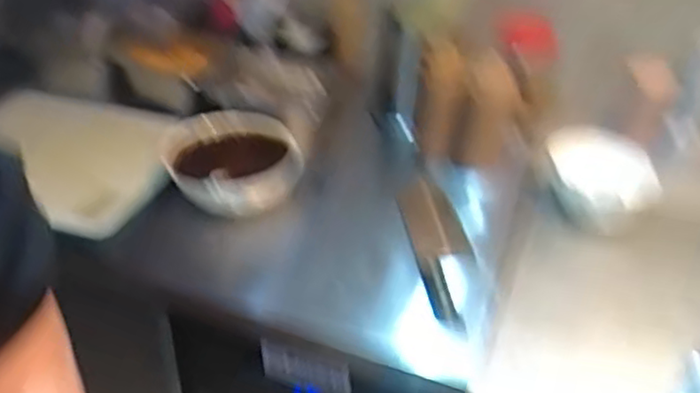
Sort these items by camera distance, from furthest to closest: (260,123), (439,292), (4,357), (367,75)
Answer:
(367,75), (260,123), (439,292), (4,357)

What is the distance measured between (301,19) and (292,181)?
0.436 m

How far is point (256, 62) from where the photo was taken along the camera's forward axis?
1.101 m

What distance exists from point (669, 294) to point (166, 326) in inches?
24.91

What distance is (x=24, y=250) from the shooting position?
33.4 cm

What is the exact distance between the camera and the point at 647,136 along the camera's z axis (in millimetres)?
1060

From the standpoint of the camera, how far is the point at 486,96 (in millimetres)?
986

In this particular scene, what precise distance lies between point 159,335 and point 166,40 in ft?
1.676

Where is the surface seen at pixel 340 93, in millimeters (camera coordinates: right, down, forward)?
(-18, -202, 1327)

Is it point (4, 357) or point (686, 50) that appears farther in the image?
point (686, 50)

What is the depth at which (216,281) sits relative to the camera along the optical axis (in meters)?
0.825

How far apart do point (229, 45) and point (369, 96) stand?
311 mm

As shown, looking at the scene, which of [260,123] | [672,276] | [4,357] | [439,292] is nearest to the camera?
[4,357]

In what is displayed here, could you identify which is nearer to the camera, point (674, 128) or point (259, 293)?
point (259, 293)

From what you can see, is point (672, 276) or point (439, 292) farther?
point (672, 276)

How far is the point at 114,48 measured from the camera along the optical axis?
3.745 feet

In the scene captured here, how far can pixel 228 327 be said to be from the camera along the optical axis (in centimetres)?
81.6

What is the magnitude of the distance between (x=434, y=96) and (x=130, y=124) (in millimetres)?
457

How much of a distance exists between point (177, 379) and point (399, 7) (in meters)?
0.659

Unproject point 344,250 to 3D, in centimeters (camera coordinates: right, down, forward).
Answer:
(-0.7, 6.8, 85.7)

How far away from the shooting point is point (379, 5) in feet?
3.663

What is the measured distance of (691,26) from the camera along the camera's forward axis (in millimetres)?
1091

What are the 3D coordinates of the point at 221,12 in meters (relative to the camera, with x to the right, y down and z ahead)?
(-0.242, -0.345, 1.271)
